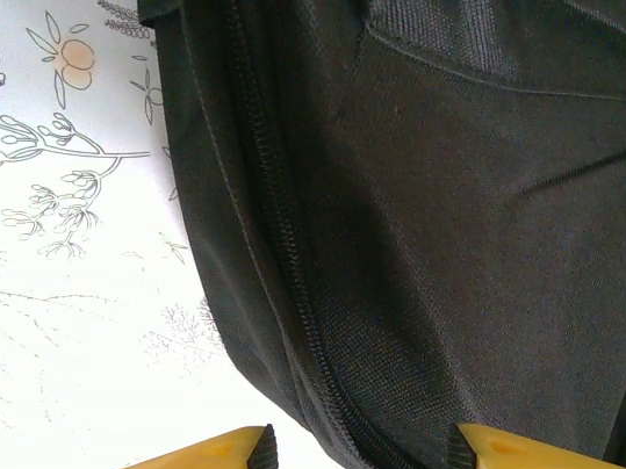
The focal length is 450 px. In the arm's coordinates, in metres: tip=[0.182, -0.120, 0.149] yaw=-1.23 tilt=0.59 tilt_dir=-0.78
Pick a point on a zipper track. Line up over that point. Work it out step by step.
Zipper track: pixel (285, 237)
Spot straight below the gripper: (208, 304)
Gap right in the image ~ -0.001 m
Gap up in the image ~ 0.040 m
Image right, in the arm's axes = (cos(yaw), sin(yaw)) = (cos(-1.23), sin(-1.23)) = (0.334, -0.942)
Image up, in the arm's axes = (-sin(yaw), cos(yaw)) = (0.942, 0.334)
Move = gap right * image right + gap up * image up = -0.001 * (0.334, -0.942) + 0.040 * (0.942, 0.334) = (0.037, 0.014) m
Goal = tip + move = (0.182, -0.120) + (0.037, 0.014) = (0.219, -0.106) m
Length of the move = sqrt(0.037**2 + 0.014**2) = 0.040 m
Lined up before the move (within 0.02 m)? 0.040 >= 0.02, so no
